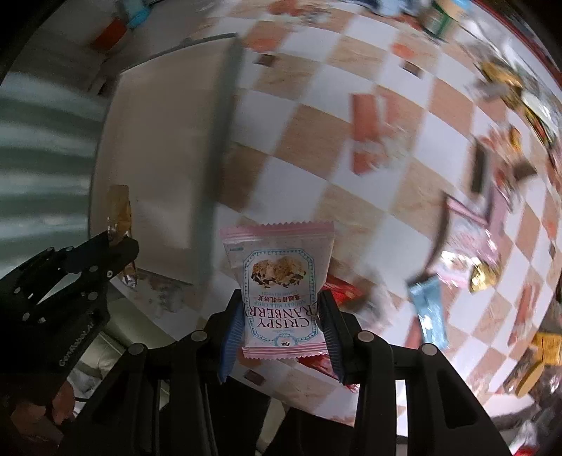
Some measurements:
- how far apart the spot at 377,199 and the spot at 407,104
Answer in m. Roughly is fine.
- They're about 0.13 m apart.
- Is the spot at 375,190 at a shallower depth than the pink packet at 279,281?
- No
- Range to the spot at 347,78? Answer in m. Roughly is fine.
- About 0.20 m from the camera.
